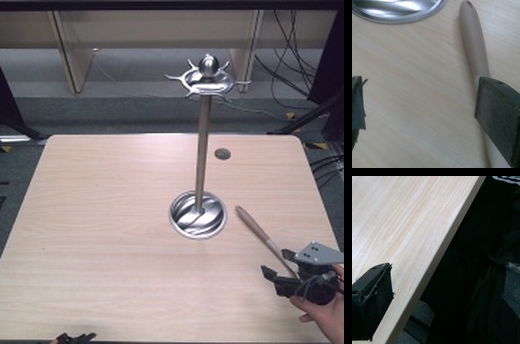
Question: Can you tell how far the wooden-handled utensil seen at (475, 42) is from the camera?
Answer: It's about 22.6 centimetres away.

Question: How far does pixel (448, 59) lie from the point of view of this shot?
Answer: It's about 21.9 centimetres away.

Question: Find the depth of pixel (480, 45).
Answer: About 22.6 centimetres from the camera.

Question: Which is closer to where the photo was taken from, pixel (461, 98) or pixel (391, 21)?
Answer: Closer: pixel (461, 98)

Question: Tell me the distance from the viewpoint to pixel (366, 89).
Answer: Looks like 18.6 centimetres.

